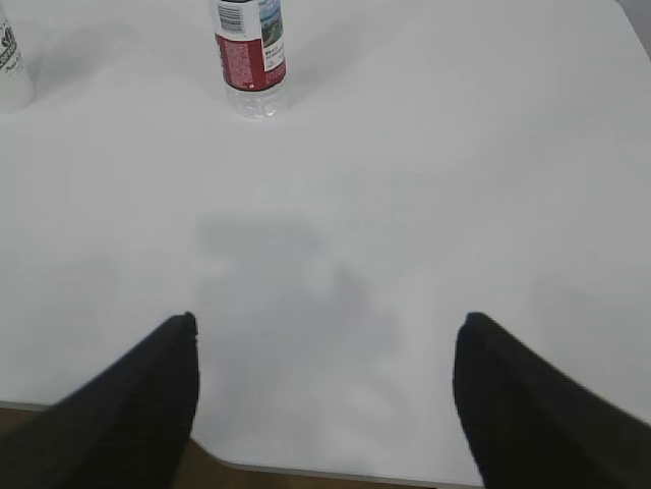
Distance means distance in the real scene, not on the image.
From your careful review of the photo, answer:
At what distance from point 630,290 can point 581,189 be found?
0.338 ft

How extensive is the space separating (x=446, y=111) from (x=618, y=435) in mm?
474

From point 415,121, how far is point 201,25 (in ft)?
0.978

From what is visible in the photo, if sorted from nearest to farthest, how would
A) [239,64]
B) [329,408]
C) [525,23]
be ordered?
[329,408], [239,64], [525,23]

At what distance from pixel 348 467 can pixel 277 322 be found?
10.9 centimetres

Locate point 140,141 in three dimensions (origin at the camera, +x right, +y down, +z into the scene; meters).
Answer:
(-0.182, -0.082, 0.487)

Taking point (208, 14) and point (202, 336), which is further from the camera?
point (208, 14)

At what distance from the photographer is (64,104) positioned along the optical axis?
0.521 m

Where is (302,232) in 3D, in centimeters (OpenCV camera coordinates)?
(-2.1, 0.6, 41.8)

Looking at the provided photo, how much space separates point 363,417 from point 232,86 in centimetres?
32.3

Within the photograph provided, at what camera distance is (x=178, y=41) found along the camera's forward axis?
1.942 feet

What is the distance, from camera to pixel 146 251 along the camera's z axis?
0.407 meters

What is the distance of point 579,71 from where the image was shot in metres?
0.551

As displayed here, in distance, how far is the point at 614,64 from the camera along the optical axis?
0.559 meters

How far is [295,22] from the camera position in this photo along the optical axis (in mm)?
616

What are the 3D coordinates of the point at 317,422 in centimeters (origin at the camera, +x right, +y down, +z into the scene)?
(-0.6, 12.6, 32.3)

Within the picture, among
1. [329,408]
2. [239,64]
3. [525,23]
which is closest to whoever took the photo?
[329,408]

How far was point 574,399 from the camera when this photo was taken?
0.260 feet

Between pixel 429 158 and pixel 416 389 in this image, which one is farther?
pixel 429 158

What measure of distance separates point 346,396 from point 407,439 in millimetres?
46

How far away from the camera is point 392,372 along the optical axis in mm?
343

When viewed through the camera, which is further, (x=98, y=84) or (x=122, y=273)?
(x=98, y=84)

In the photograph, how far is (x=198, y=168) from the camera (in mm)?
466
